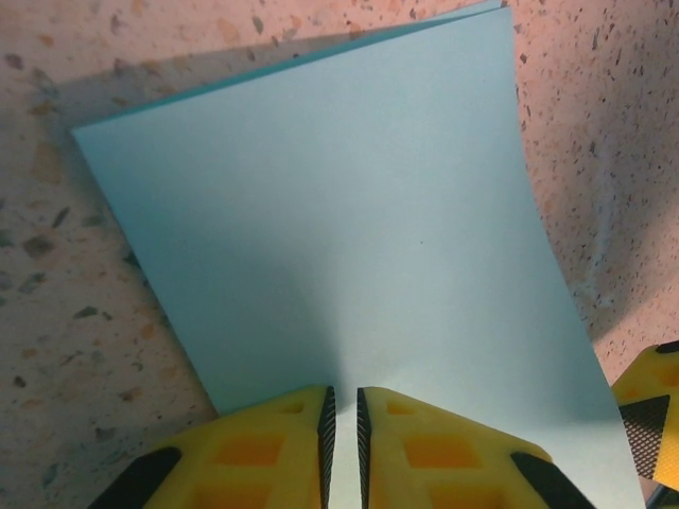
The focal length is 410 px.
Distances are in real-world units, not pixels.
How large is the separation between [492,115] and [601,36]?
5.3 centimetres

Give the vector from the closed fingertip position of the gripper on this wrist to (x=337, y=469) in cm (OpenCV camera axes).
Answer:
(-0.2, 1.8, 0.7)

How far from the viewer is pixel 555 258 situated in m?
0.137

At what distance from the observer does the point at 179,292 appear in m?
0.069

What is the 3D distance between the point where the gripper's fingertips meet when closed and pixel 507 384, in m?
0.072

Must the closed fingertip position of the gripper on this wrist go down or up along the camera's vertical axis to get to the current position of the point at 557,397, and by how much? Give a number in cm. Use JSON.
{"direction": "down", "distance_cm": 2.1}

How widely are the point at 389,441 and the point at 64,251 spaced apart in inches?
2.24

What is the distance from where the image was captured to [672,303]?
8.77 inches

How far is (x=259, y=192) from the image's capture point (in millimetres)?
72

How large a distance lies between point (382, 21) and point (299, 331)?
0.062 metres

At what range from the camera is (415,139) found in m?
0.090

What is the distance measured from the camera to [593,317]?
0.168 meters

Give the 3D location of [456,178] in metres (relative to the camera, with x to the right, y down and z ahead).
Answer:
(0.028, -0.018, 0.100)

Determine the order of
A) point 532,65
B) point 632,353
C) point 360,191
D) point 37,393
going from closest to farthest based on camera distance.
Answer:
point 37,393 → point 360,191 → point 532,65 → point 632,353

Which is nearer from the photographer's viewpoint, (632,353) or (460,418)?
(460,418)

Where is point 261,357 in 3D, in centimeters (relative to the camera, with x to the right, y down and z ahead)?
(-1.5, 2.0, 8.1)

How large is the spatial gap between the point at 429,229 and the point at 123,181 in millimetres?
66

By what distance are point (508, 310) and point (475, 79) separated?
69 millimetres

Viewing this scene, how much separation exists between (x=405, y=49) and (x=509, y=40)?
3.4 centimetres

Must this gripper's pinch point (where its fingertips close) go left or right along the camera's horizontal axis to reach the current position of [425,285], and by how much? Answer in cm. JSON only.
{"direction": "right", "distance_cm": 2.0}

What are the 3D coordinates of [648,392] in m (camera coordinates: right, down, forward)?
(0.093, 0.042, 0.122)

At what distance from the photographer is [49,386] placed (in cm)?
6.1

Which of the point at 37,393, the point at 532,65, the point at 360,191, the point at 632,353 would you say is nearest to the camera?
the point at 37,393

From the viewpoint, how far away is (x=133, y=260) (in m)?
0.064

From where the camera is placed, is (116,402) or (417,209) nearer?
(116,402)

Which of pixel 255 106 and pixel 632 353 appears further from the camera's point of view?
pixel 632 353

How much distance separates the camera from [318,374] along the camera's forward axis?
90 millimetres
